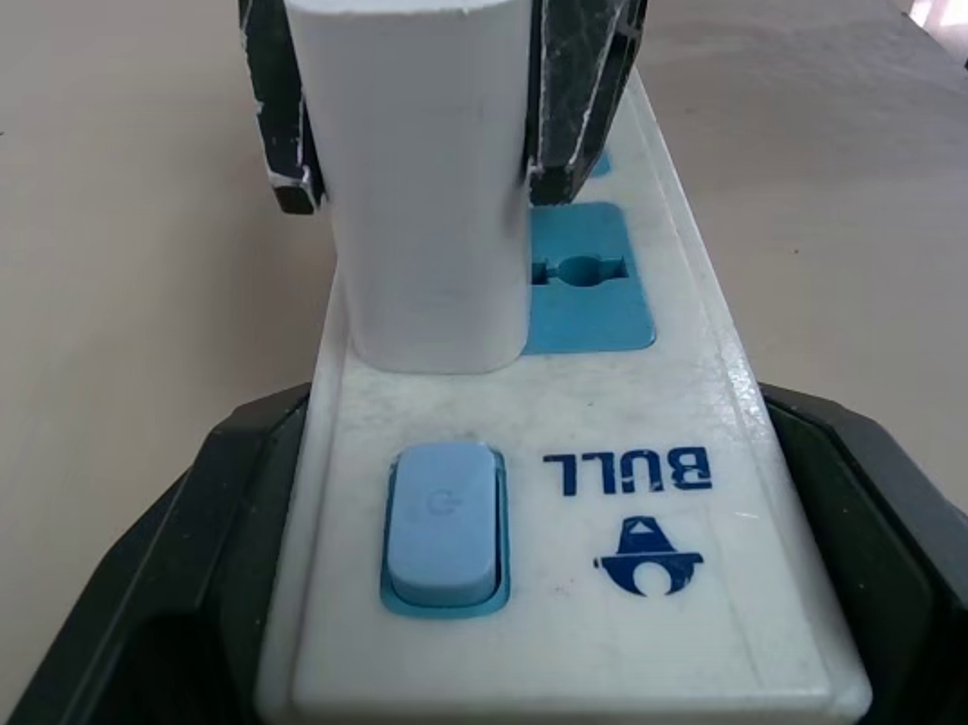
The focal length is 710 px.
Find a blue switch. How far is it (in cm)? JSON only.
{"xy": [446, 525], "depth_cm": 7.3}
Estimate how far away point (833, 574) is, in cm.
7.2
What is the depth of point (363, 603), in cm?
7.1
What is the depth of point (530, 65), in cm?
6.8
